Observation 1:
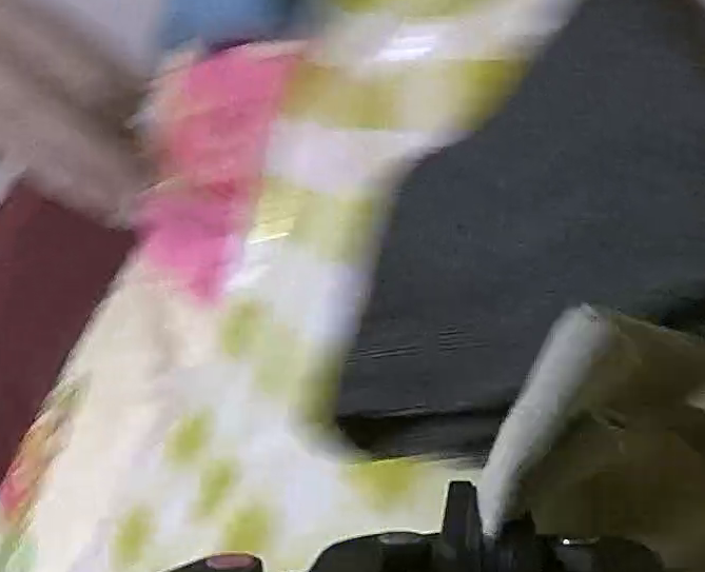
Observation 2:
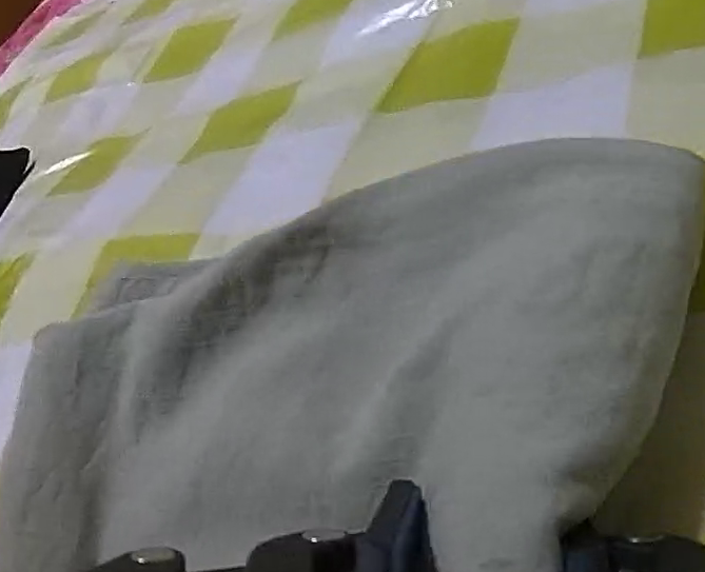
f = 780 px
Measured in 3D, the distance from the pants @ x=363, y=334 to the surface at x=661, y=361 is 6.4 centimetres.
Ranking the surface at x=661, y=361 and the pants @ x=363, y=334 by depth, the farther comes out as the pants @ x=363, y=334.
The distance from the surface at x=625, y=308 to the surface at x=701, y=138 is 9.5 centimetres.
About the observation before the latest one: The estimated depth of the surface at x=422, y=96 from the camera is 52.9 centimetres.
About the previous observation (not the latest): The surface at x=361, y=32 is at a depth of 64.9 centimetres.
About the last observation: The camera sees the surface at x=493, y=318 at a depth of 15.3 centimetres.
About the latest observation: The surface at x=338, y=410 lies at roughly 16.1 centimetres from the camera.
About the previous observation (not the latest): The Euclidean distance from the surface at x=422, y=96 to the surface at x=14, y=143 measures 193.2 centimetres.
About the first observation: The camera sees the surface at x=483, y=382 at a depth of 28.8 centimetres.
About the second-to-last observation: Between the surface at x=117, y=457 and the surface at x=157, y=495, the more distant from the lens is the surface at x=117, y=457.
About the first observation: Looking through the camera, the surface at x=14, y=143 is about 213.1 centimetres away.
